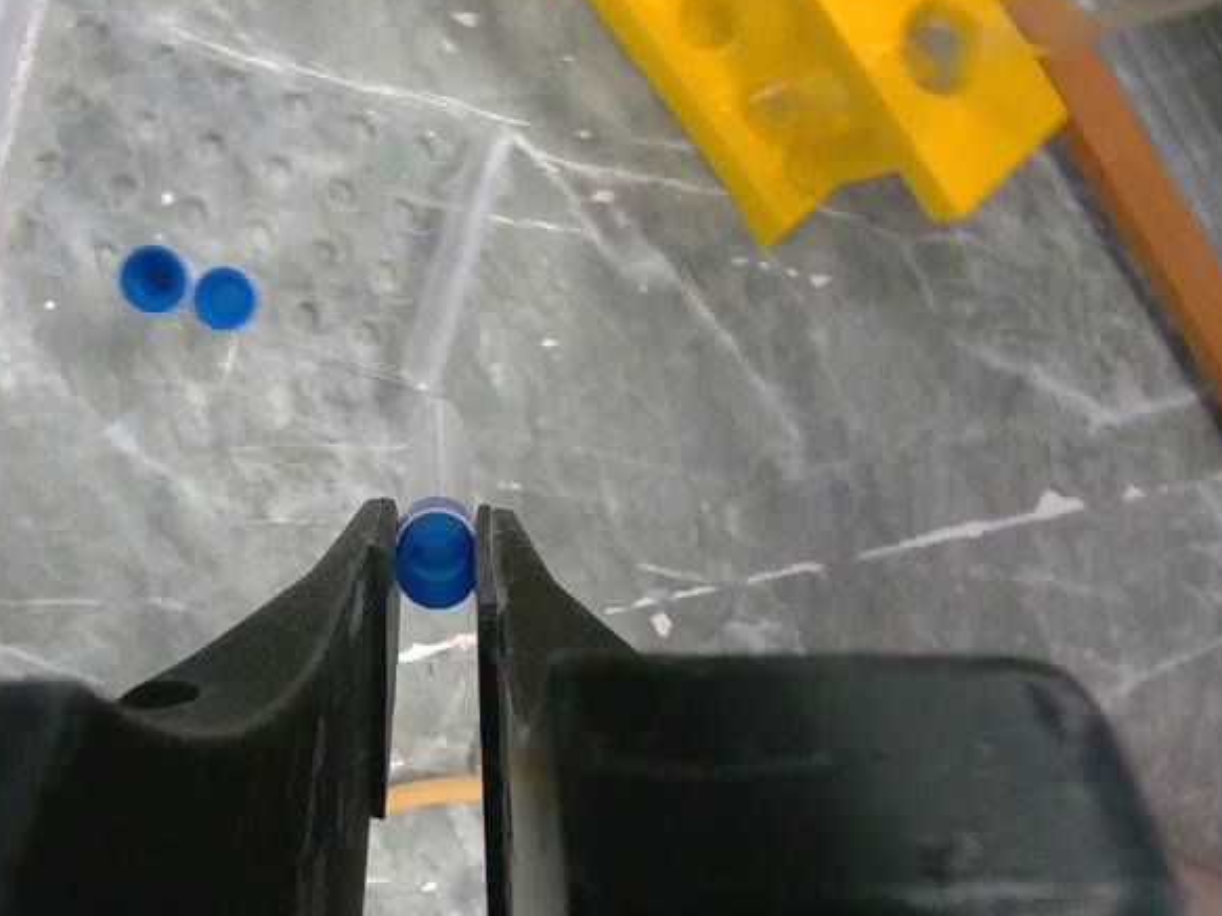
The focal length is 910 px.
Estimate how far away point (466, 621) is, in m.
0.296
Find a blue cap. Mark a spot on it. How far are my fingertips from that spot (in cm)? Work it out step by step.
Where the fingertips would meet: at (444, 523), depth ≈ 14.9 cm
Blue cap: at (151, 275), depth ≈ 18.1 cm
Forward = object depth - fingertip depth = 18.1 - 14.9 = 3.2 cm
Right of the fingertips ≈ -6.0 cm
Down from the fingertips ≈ -4.5 cm
Total distance = √(forward² + right² + down²) = √(3.2² + (-6.0)² + (-4.5)²) = 8.2 cm
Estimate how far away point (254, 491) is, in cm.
27.5
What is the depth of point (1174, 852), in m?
0.383
